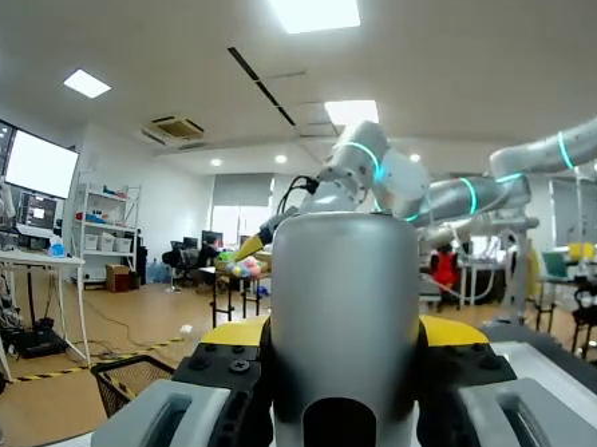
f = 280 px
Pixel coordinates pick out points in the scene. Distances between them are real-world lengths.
Checking: how far is the spot at pixel (x=368, y=15) from the spot at pixel (x=317, y=135)?
Answer:
About 2.49 metres.
what depth is the spot at pixel (x=317, y=135) at
Answer:
About 4.11 metres.
Is the spot at pixel (x=441, y=190) out past 0.3 metres from the camera?
Answer:
Yep.
Which lies at a shorter distance from the camera: the spot at pixel (x=300, y=87) or the spot at pixel (x=190, y=289)?
Answer:
The spot at pixel (x=300, y=87).
I need to know which is nearer the camera, the spot at pixel (x=368, y=15) or the spot at pixel (x=161, y=118).
Answer:
The spot at pixel (x=368, y=15).
What's the as-the-crow-flies distance from the spot at pixel (x=201, y=192) to the spot at pixel (x=190, y=289)?
Answer:
About 2.31 metres.
